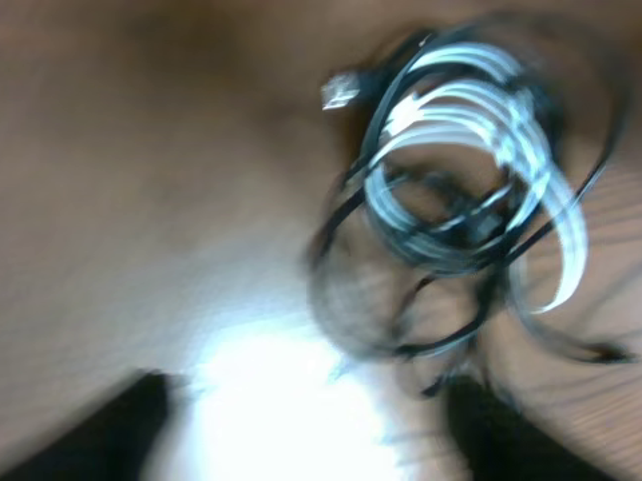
the spot at (289, 102) vs the spot at (417, 397) closest: The spot at (289, 102)
camera proximity the spot at (104, 60) vs the spot at (486, 52): The spot at (104, 60)
distance camera to the spot at (248, 32): 0.215 metres
distance from camera to the spot at (177, 171): 0.215 metres
